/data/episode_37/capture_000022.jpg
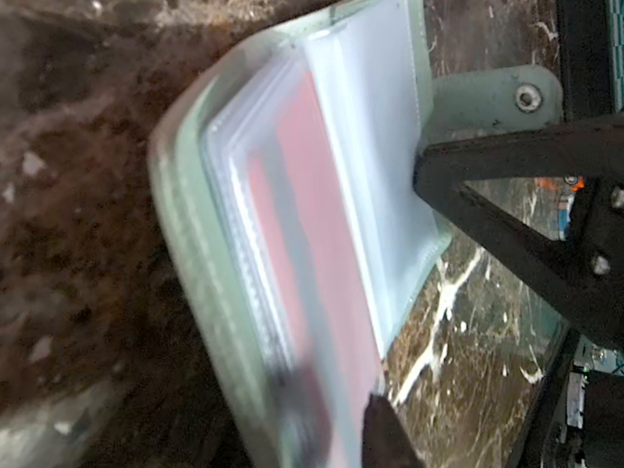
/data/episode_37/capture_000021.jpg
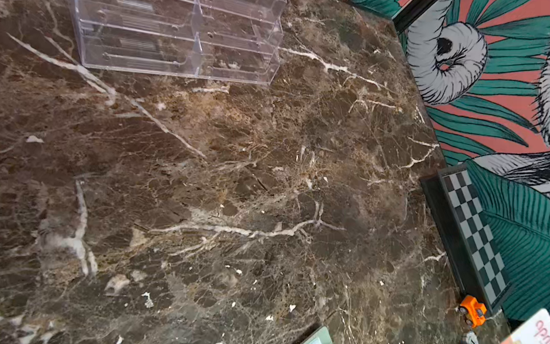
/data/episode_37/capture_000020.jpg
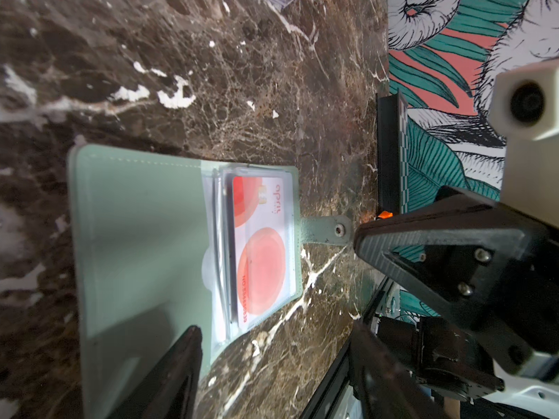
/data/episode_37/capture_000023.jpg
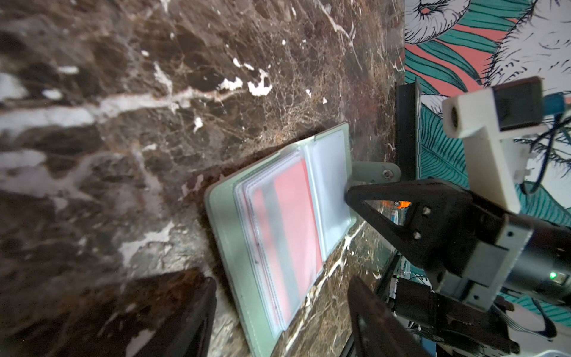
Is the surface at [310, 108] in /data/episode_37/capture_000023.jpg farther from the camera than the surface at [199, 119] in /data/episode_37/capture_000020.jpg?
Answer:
Yes.
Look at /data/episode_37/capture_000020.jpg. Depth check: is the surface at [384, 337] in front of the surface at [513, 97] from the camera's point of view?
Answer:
No.
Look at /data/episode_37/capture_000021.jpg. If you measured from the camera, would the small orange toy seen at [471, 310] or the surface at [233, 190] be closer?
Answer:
The surface at [233, 190].
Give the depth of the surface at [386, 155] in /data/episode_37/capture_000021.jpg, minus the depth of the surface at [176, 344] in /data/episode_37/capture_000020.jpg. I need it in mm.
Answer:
402 mm.
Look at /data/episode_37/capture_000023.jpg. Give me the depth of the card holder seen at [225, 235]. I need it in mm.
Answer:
About 93 mm.
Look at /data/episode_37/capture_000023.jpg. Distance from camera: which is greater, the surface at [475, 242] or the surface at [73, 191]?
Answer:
The surface at [475, 242].
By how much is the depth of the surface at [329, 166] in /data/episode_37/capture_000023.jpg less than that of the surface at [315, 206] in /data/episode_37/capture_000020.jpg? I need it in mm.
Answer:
70 mm.
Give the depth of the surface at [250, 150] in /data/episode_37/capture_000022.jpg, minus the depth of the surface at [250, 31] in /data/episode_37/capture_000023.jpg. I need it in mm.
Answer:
-30 mm.
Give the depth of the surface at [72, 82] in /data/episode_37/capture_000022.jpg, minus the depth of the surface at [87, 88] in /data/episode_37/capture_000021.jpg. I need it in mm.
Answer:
-201 mm.
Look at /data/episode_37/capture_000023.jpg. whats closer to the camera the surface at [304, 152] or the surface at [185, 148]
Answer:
The surface at [185, 148].
